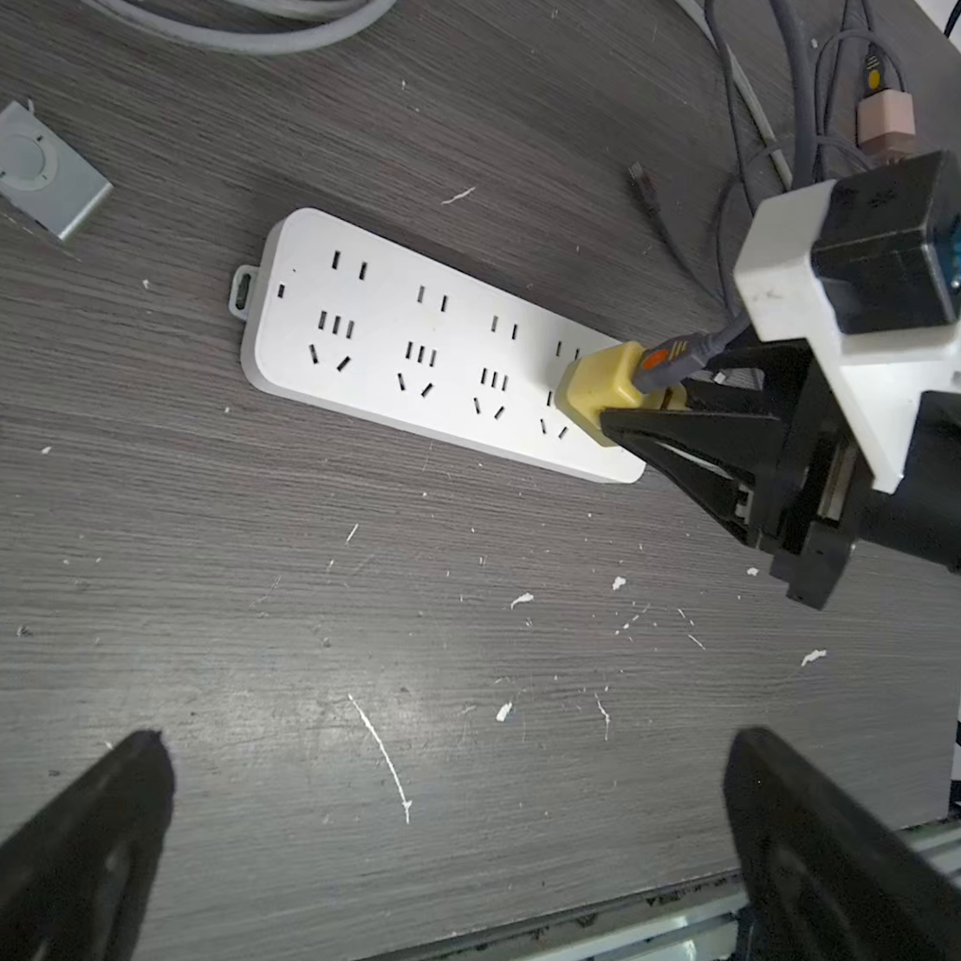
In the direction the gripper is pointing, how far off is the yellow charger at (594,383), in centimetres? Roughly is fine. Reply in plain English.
18 cm or so.
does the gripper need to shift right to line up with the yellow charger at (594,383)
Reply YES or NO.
YES
